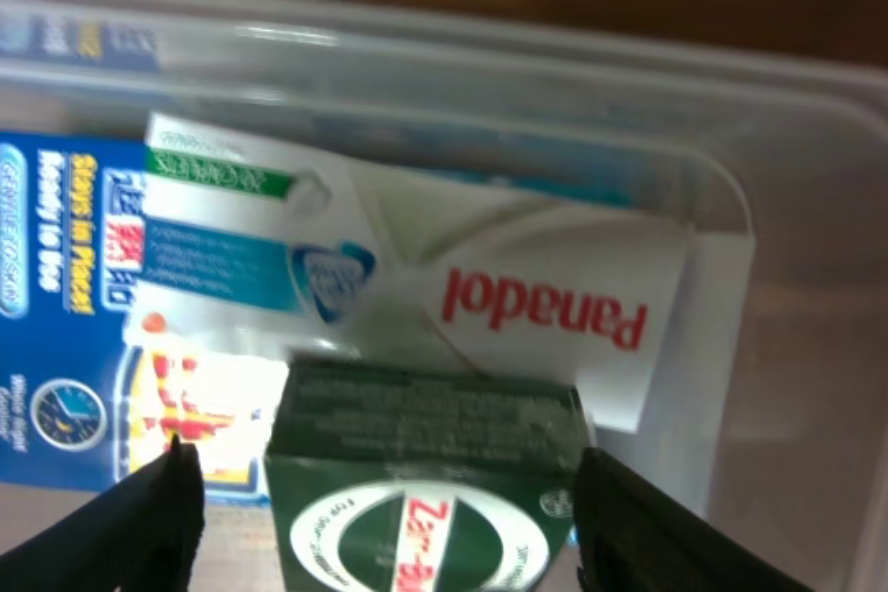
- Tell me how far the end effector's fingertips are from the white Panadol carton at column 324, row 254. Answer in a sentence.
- The gap between the jaw tips and the white Panadol carton at column 324, row 254 is about 49 millimeters.
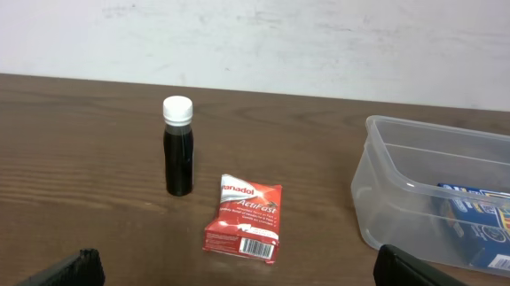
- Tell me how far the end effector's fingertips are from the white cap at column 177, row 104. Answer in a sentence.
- The gap between the jaw tips and the white cap at column 177, row 104 is about 220 millimeters.
